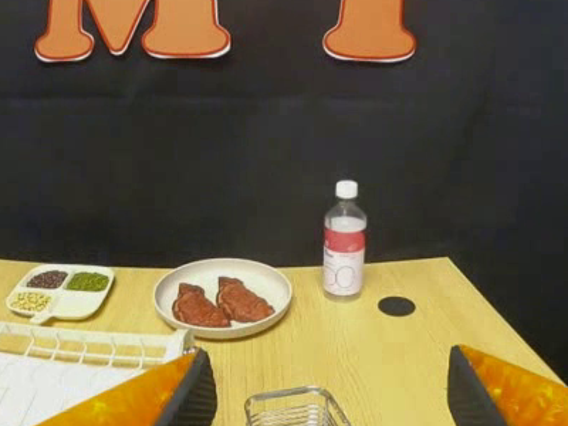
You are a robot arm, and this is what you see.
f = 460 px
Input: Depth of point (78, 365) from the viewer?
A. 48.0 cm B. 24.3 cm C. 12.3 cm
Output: A.
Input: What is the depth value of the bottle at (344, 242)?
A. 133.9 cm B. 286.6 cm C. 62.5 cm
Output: C.
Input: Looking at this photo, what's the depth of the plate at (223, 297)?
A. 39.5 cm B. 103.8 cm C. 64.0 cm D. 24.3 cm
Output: C.
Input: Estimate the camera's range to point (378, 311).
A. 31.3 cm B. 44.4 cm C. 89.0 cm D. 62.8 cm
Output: D.
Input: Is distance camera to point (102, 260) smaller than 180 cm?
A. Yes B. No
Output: A.
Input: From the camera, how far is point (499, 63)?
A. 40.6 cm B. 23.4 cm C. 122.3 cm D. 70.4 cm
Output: D.
